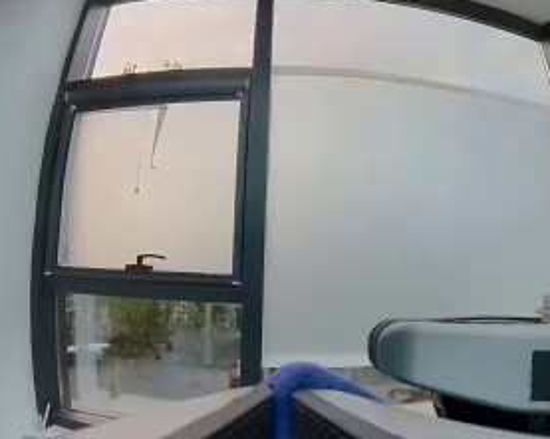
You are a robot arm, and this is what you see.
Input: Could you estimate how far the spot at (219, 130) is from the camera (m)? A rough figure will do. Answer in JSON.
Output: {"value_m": 1.23}
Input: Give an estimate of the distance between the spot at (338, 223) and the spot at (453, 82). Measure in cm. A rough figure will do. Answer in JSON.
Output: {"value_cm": 96}
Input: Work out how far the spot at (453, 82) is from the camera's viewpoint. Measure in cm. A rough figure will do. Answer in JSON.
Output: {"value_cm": 130}
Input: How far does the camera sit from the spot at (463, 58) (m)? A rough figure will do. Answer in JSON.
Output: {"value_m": 1.34}
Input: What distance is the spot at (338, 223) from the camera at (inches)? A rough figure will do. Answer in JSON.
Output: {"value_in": 46}
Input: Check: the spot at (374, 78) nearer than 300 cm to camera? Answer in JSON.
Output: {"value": true}
